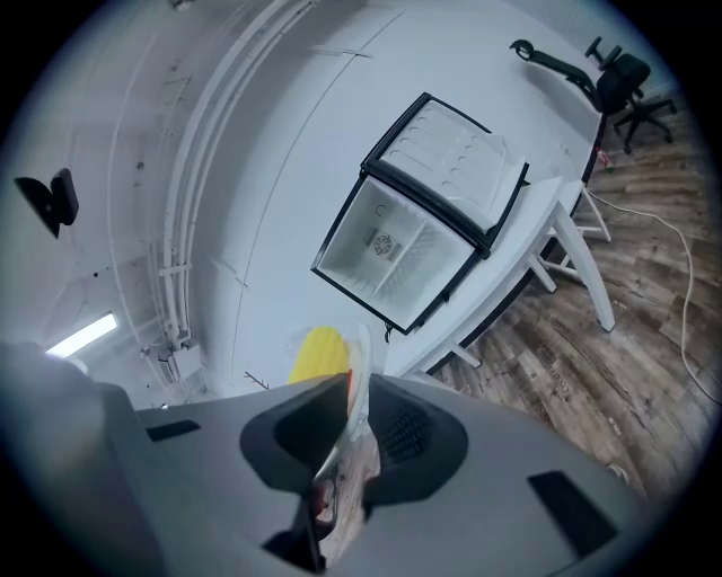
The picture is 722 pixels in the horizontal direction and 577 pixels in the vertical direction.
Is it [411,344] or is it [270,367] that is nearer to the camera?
[411,344]

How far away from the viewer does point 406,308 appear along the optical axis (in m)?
0.73

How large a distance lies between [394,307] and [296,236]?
105.9cm

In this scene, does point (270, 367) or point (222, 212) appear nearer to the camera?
point (222, 212)

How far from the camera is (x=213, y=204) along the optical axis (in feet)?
4.74

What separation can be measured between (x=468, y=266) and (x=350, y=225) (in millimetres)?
447

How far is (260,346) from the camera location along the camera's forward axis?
1901 millimetres

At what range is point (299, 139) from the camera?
1076 mm

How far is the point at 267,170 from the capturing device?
1215 mm

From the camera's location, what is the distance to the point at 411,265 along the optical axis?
2.435 ft

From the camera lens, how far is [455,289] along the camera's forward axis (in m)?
0.54

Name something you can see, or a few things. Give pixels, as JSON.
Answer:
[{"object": "corn", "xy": [316, 352]}]

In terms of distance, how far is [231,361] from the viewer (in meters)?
2.22

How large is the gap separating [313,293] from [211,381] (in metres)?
3.66

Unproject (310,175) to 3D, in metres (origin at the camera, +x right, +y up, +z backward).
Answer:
(-0.343, 0.887, -1.165)

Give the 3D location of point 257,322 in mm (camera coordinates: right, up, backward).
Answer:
(-1108, -387, -1782)

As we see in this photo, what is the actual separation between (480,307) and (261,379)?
2713 mm
